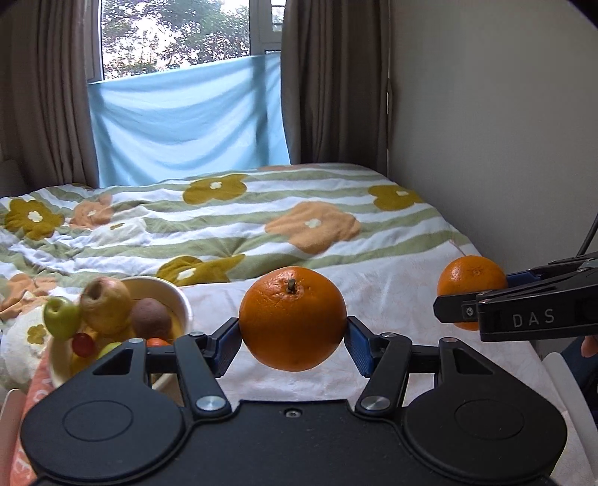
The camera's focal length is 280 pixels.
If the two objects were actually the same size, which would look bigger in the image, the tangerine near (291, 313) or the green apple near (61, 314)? the tangerine
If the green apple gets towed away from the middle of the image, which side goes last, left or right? right
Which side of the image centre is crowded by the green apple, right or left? left
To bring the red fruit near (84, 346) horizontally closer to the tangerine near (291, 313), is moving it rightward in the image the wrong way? no
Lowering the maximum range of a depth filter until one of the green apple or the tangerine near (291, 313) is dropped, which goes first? the green apple
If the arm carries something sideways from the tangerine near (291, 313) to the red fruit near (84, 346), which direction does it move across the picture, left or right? left
